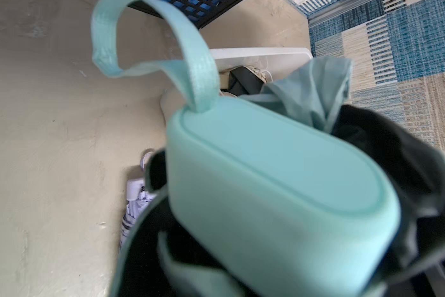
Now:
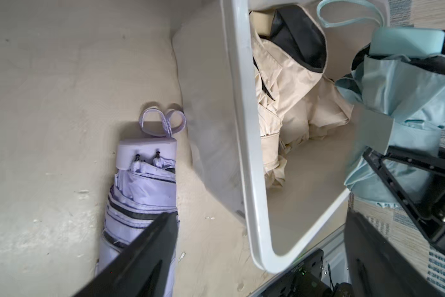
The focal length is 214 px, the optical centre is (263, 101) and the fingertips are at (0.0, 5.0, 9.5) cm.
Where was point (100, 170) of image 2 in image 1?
[114, 204]
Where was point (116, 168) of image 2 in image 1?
[126, 200]
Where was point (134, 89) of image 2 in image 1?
[135, 141]
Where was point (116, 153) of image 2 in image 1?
[126, 189]
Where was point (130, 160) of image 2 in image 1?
[137, 191]
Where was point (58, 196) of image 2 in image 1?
[86, 228]
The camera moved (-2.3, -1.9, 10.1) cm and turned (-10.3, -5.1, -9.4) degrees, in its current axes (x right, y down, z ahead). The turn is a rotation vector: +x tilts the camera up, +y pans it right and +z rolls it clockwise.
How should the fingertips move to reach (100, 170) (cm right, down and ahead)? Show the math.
In image 1: (114, 204)
Lens distortion: small
Without the rotation = (114, 204) rotated by (10.3, 5.1, 9.4) degrees = (138, 135)
Disparity in x = 138 - 100 = 38 px
Pixels from centre = 138 - 263 = -125 px
Depth = (focal length * move right - pixels from centre * move ahead) / disparity = (214 * (-2.3) - (-125) * 10.1) / 38 = (-492.2 - (-1262.5)) / 38 = 770.3 / 38 = 20.3 cm
Right of the camera: about -15.4 cm
Down from the camera: about 6.1 cm
Offset = (right, down, depth) - fingertips = (-15.4, 6.1, 20.3) - (0.0, 5.0, 9.5) = (-15.4, 1.1, 10.8) cm
Would closing now pinch that exact spot? no
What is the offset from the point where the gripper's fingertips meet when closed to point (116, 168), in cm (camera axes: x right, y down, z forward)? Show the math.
In image 1: (126, 200)
Lens distortion: small, but non-square pixels can throw off triangulation
Depth by eye: about 20.6 cm
Right of the camera: about -14.1 cm
Down from the camera: about 6.0 cm
Offset = (right, down, depth) - fingertips = (-14.1, 6.0, 20.6) - (0.0, 5.0, 9.5) = (-14.1, 1.0, 11.1) cm
Would closing now pinch that exact spot? no
